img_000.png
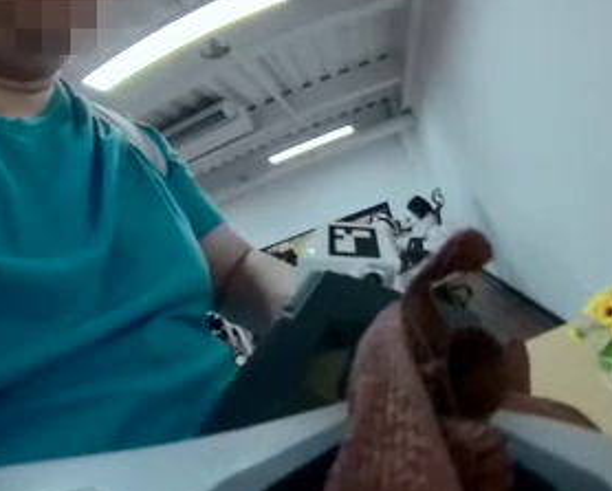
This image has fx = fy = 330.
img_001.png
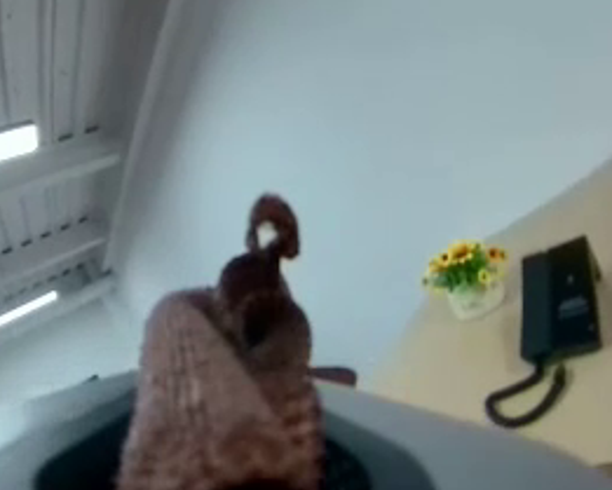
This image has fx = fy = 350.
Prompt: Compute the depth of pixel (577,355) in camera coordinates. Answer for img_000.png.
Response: 0.5m

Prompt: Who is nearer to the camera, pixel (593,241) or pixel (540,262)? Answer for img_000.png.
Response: Pixel (593,241)

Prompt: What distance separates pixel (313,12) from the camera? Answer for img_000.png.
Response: 2.2m

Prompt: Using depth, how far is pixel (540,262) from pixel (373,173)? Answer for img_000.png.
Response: 2.9m

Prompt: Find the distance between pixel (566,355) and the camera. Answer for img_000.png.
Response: 0.5m

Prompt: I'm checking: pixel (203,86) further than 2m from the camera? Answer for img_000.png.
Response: Yes

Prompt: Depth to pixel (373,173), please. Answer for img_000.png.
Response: 4.4m

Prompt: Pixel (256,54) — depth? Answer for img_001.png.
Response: 1.5m

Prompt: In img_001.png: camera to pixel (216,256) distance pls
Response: 2.4m

